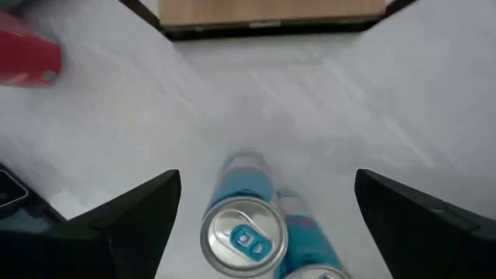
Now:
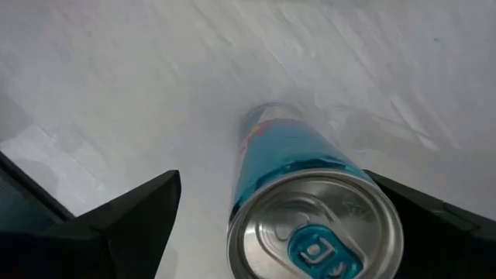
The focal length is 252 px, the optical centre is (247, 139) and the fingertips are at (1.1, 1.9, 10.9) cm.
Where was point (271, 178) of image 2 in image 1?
[219, 202]
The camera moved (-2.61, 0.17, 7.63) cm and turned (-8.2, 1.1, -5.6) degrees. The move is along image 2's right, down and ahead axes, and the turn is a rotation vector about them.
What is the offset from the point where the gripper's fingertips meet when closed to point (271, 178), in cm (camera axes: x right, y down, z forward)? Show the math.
Same point in image 1: (219, 202)
Lens distortion: small
Corrected for the turn = (219, 202) rotated by (8.2, -1.1, 5.6) degrees = (211, 162)
Disparity in x = 211 - 271 = -60 px
Pixels from centre = 211 - 247 = -36 px
Depth = (focal length * move right - pixels from centre * move ahead) / disparity = (252 * (-2.61) - (-36) * 7.63) / (-60) = (-657.72 - (-274.68)) / (-60) = -383.04 / (-60) = 6.4 cm
Right of the camera = (x - centre x) * depth / focal length = (271 - 247) * 6.4 / 252 = 0.6 cm
Down from the camera = (y - centre y) * depth / focal length = (178 - 139) * 6.4 / 252 = 1.0 cm
Offset = (right, down, depth) - fingertips = (0.6, 1.0, 6.4) - (1.1, 1.9, 10.9) = (-0.5, -0.9, -4.5) cm
Between the fingers? no
